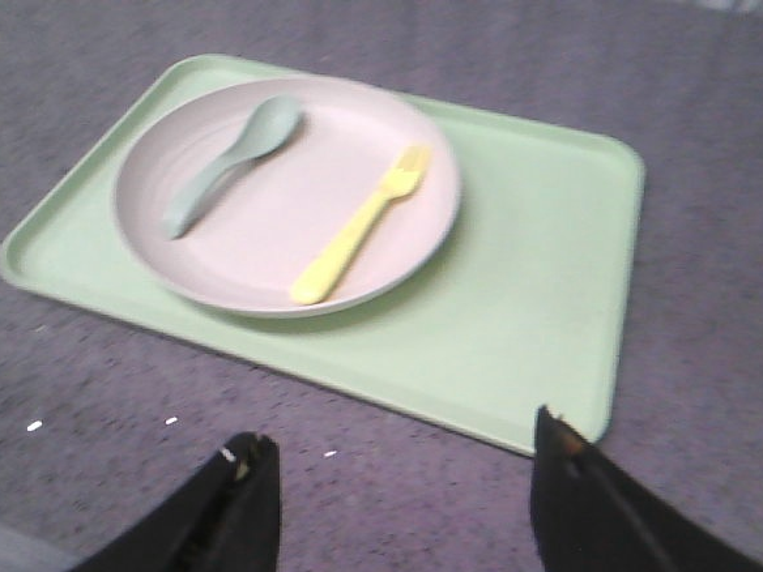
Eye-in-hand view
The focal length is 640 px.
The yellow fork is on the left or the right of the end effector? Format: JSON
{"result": "left"}
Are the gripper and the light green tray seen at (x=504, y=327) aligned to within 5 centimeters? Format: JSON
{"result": false}
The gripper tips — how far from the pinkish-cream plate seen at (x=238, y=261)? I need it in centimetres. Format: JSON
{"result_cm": 31.7}
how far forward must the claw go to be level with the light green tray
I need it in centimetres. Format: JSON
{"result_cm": 25.7}
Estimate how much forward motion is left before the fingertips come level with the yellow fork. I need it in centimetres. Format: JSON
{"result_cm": 27.7}
